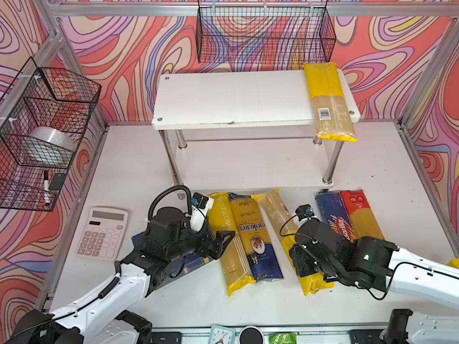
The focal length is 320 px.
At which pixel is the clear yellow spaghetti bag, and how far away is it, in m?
(332, 116), 0.727 m
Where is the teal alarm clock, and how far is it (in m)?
(221, 340), 0.742 m
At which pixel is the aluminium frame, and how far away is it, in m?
(65, 9), 0.906 m
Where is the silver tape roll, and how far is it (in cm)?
(49, 134), 75.4 cm
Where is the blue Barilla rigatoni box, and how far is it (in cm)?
(195, 259), 82.1 cm
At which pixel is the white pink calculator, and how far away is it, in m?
(102, 239), 0.904 m
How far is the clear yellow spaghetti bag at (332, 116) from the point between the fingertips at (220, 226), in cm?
40.3
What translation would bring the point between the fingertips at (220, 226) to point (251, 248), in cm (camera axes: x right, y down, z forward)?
8.5, 7.0, 3.6
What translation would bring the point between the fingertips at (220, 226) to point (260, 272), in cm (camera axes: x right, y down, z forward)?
10.7, 12.2, -0.1
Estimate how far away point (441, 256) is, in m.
0.907
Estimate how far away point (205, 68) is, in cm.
109.9
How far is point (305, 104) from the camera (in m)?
0.796
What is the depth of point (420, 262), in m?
0.511
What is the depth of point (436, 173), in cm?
109.3
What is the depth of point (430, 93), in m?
1.137
